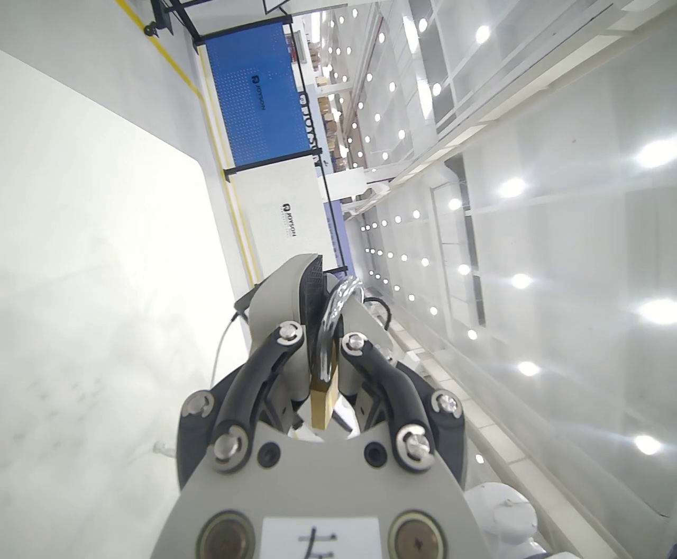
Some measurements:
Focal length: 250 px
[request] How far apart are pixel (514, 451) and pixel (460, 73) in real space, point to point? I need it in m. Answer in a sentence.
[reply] The real-world distance between pixel (514, 451) and pixel (460, 73) is approximately 6.68 m.
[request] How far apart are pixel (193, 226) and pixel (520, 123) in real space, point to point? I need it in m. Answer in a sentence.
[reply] The real-world distance between pixel (193, 226) and pixel (520, 123) is approximately 4.70 m.
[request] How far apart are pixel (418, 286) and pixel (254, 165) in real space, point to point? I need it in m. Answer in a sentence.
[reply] The real-world distance between pixel (418, 286) and pixel (254, 165) is approximately 5.20 m.
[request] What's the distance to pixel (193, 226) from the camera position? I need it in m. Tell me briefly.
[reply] The camera sees pixel (193, 226) at a depth of 0.52 m.
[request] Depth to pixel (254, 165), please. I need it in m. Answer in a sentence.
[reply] The estimated depth of pixel (254, 165) from the camera is 3.02 m.
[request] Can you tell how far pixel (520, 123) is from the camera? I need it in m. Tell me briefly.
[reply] The distance between the lens and pixel (520, 123) is 3.42 m.
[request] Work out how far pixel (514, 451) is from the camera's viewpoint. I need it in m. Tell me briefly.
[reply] The depth at pixel (514, 451) is 4.36 m.
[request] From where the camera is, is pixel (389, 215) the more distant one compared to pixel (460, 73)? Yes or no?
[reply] yes
